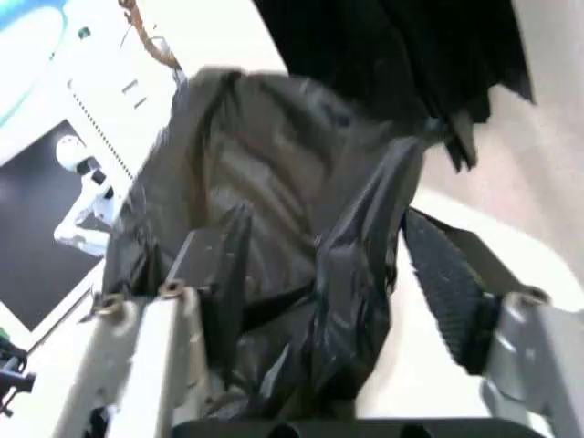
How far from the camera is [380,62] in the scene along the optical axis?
348mm

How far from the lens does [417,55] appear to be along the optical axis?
30.7cm

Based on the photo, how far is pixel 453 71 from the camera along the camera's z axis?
300 millimetres

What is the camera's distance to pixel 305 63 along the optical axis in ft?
1.355

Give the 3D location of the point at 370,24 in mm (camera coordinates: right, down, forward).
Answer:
(92, -165, 328)

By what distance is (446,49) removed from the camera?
293 mm

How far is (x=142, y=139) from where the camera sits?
132.3 centimetres

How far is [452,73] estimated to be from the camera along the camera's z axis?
11.84 inches

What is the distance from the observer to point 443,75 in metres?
0.302

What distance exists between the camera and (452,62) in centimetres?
29.6
